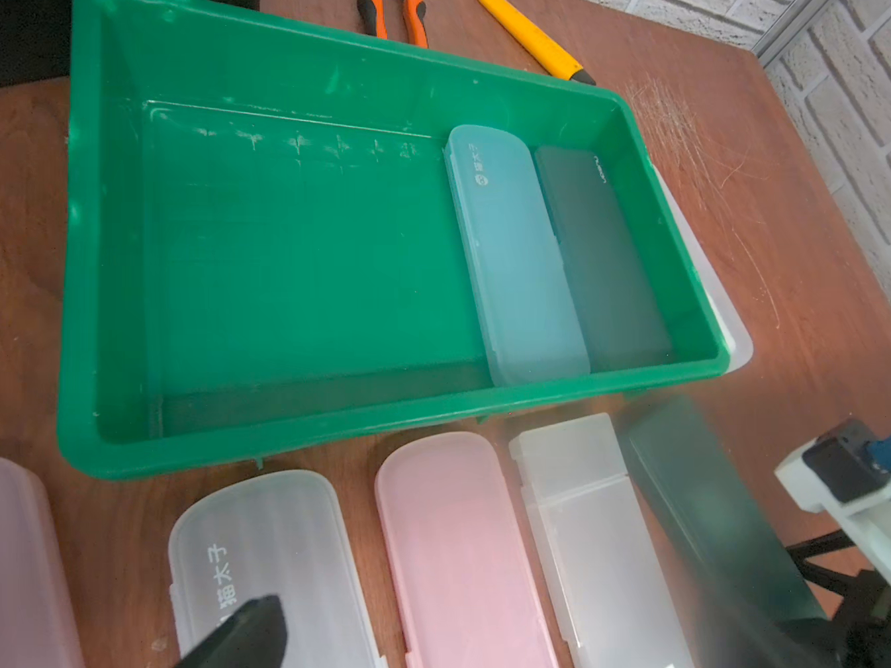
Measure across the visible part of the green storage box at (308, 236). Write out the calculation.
Real size ~ 36.6 cm
Edges: (69, 227), (685, 251)
Size in pixels = sqrt((685 - 69)**2 + (251 - 227)**2) = 616 px
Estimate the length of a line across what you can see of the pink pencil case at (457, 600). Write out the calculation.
Real size ~ 7.5 cm
Edges: (401, 616), (533, 581)
Size in pixels = sqrt((533 - 401)**2 + (616 - 581)**2) = 137 px
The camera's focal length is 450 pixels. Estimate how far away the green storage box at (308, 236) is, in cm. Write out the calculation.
Distance from the camera = focal length * real size / size in pixels = 450 * 36.6 / 616 = 26.7 cm
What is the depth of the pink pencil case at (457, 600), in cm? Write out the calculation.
Distance from the camera = focal length * real size / size in pixels = 450 * 7.5 / 137 = 24.6 cm
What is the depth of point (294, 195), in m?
0.294
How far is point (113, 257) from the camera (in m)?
0.202
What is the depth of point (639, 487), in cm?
32.5
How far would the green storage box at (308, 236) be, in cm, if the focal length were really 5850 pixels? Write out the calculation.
Distance from the camera = focal length * real size / size in pixels = 5850 * 36.6 / 616 = 347.6 cm
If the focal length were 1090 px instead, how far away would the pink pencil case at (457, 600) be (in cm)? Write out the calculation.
Distance from the camera = focal length * real size / size in pixels = 1090 * 7.5 / 137 = 59.7 cm
